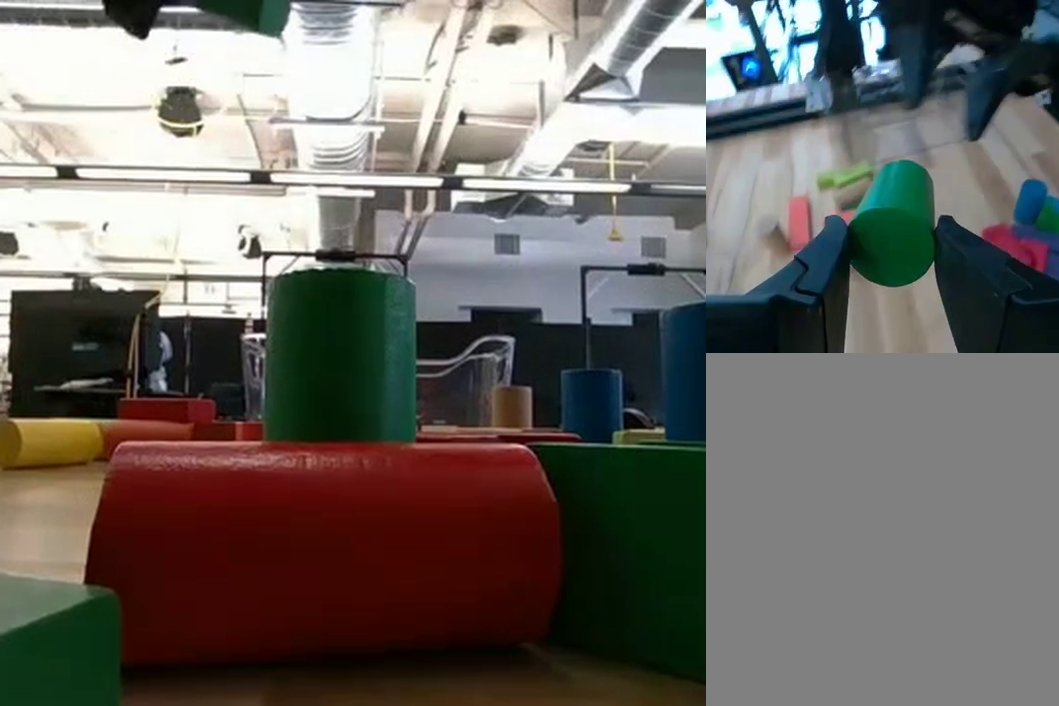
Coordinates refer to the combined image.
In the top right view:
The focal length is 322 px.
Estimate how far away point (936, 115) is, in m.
0.63
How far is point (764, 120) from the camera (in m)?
0.69
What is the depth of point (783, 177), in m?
0.57
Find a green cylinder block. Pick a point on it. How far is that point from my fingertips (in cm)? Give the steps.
Where the fingertips would meet: at (890, 234), depth: about 11.0 cm
Green cylinder block: at (892, 230), depth: about 10.0 cm
Ahead = object depth - fingertip depth = 10.0 - 11.0 = -1.0 cm
Right of the fingertips: about 0.0 cm
Down from the fingertips: about -0.3 cm
Straight-line distance = sqrt(ahead^2 + right^2 + down^2) = sqrt((-1.0)^2 + 0.0^2 + (-0.3)^2) = 1.0 cm
